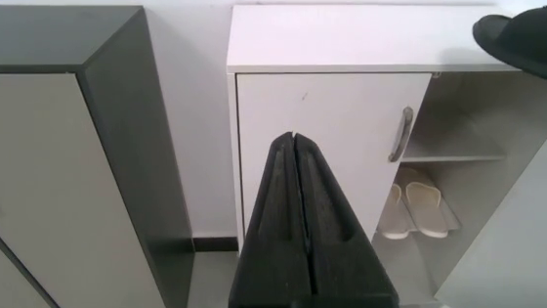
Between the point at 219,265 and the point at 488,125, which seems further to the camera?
the point at 219,265

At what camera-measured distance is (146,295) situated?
60.4 centimetres

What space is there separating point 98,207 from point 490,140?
623mm

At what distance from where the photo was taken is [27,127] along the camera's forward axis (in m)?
0.365

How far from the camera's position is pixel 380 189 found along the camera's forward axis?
0.457 metres

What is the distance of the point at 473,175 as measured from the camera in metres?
0.569

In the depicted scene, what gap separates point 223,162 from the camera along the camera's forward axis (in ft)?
2.305

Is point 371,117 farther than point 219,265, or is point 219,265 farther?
point 219,265

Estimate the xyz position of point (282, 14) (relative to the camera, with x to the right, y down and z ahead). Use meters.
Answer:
(0.013, -0.206, 0.471)

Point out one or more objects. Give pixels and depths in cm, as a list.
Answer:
- dark cabinet [44,37]: 38.4 cm
- white cabinet [347,37]: 40.0 cm

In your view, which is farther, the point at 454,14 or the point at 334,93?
the point at 454,14

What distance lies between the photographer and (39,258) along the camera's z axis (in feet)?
1.683

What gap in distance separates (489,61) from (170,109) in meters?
0.513

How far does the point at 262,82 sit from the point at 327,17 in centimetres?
19.3

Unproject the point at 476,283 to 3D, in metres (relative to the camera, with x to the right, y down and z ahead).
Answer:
(0.384, 0.245, 0.604)

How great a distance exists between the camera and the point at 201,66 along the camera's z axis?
56.9 cm

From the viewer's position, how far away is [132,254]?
1.715 ft

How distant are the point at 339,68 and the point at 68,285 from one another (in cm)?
59.3
